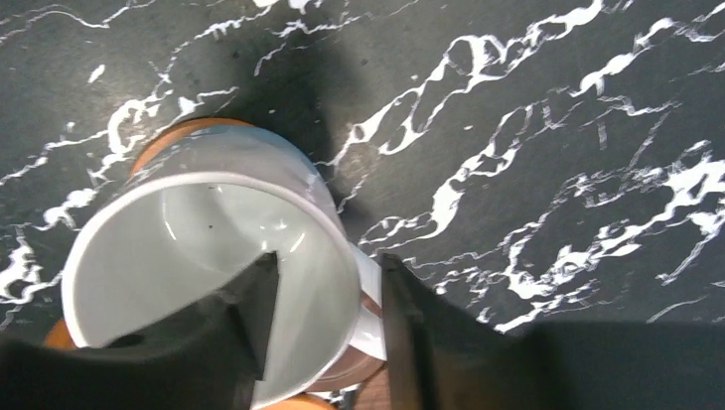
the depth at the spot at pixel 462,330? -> roughly 7.9 centimeters
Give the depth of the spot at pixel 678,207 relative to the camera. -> roughly 26.8 centimeters
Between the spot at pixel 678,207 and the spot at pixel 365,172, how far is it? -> roughly 19.8 centimeters
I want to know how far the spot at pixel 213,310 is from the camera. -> roughly 9.0 centimeters
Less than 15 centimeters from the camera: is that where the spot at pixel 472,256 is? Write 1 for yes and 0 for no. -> 0
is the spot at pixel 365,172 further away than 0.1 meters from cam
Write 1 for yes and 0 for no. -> 1
